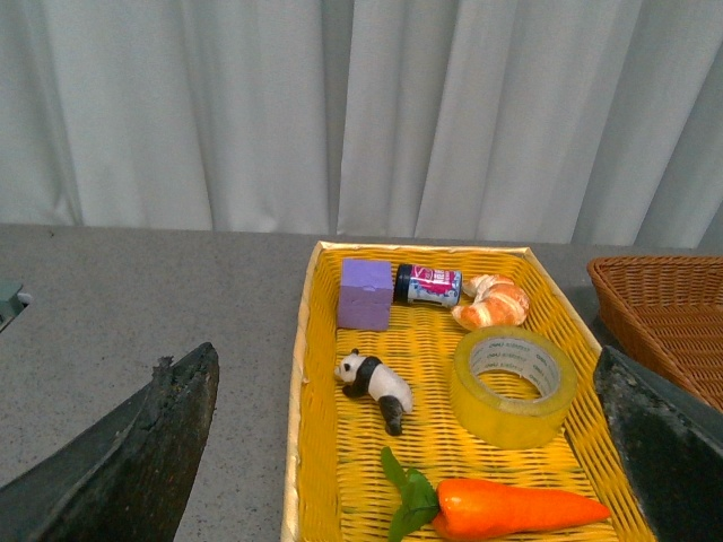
1. Report the tape at (513, 424)'s offset above or below the gripper's aim line in the end effector's frame. No need to be exact.
Just 23 cm down.
2. How far do I shift left or right to line up with the tape at (513, 424)? No need to be exact.
Around 12 cm right.
3. In your own frame, how far and which ways do you need to move to touch the yellow tray-like basket at (340, 497)? No need to be exact.
To get to the yellow tray-like basket at (340, 497): 3 cm left, 25 cm down and 14 cm forward.
4. What's the forward offset of the tape at (513, 424) from the fingertips along the tool axis? No need to be exact.
Roughly 19 cm ahead of the tips.
